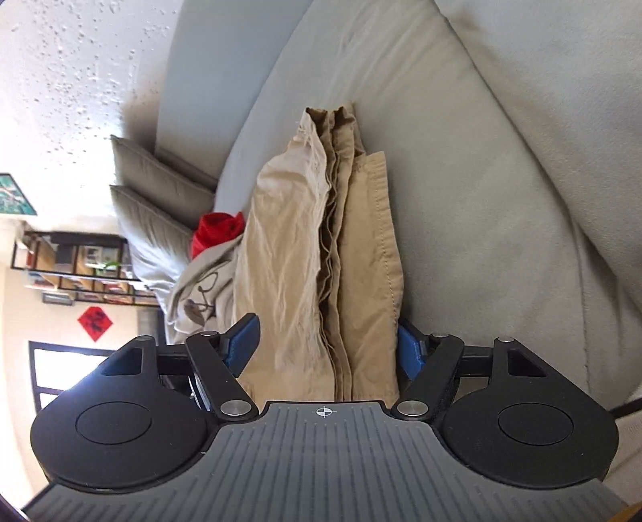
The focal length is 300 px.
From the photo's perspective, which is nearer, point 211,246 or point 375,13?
point 375,13

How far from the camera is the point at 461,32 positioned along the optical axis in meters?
0.13

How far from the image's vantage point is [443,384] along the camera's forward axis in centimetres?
6.6

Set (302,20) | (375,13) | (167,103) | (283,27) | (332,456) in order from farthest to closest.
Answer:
(167,103), (283,27), (302,20), (375,13), (332,456)

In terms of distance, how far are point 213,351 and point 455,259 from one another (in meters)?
0.11

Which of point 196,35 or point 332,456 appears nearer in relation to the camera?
point 332,456

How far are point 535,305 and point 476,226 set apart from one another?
0.147 feet

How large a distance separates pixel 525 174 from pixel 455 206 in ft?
0.13

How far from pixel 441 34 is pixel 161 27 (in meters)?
0.77

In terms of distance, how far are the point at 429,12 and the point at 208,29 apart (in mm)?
532

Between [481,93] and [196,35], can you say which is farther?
[196,35]

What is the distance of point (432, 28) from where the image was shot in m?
0.17

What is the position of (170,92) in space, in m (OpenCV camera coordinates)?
(-0.425, -0.434, 0.649)

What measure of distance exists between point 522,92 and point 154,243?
1.14 meters

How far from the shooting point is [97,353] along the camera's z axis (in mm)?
2473

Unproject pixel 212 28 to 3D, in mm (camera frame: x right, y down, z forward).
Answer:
(-242, -472, 467)

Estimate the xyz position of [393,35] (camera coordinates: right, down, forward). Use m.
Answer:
(0.056, -0.182, 0.199)

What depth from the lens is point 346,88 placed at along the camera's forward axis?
252 millimetres

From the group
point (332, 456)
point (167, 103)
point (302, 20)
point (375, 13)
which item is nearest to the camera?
point (332, 456)

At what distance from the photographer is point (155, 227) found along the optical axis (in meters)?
0.94

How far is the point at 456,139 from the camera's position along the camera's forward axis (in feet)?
0.46

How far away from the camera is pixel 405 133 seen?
17.5cm

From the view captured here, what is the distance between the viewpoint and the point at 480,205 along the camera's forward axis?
0.12 meters
